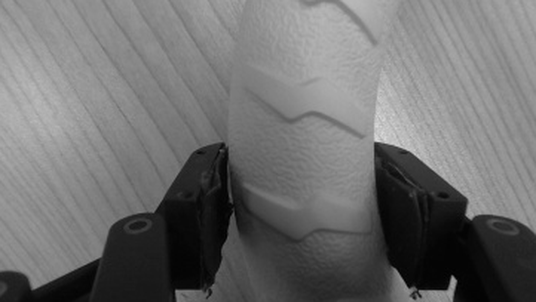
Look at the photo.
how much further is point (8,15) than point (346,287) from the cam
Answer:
The additional distance from the camera to point (8,15), beyond point (346,287), is 1.7 inches.
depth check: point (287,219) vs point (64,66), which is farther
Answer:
In this photo, of point (287,219) and point (64,66), the more distant one is point (64,66).
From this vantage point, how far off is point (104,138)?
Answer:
The estimated depth of point (104,138) from the camera is 4.4 inches.
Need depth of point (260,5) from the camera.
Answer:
As far as I can tell, point (260,5) is 2.6 inches from the camera.
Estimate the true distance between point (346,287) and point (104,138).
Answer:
The Euclidean distance from point (346,287) to point (104,138) measures 3.7 inches.
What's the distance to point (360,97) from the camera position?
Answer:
Point (360,97) is at a depth of 2.7 inches.
